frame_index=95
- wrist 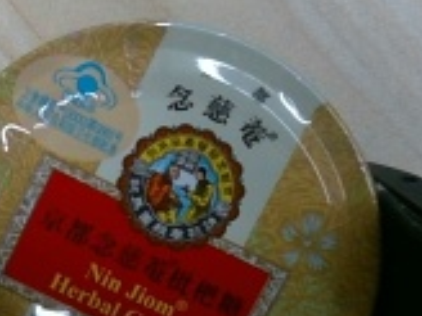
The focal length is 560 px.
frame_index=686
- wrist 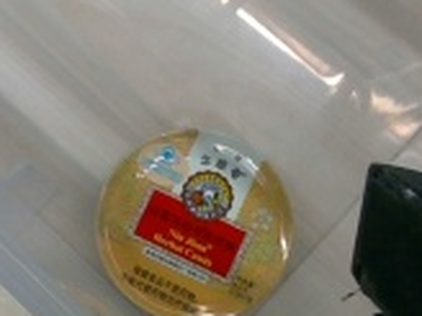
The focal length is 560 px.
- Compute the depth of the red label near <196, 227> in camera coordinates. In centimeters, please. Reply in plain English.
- Approximately 19.8 cm.
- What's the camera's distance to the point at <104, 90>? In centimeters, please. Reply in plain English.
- The depth is 22.7 cm.
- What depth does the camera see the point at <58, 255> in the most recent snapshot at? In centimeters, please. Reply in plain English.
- About 21.7 cm from the camera.
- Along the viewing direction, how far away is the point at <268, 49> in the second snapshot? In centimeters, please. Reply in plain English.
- Approximately 24.1 cm.
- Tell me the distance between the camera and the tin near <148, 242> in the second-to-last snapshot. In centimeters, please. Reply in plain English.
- Depth: 7.1 cm.
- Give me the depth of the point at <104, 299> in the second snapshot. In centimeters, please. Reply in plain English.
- 21.9 cm from the camera.
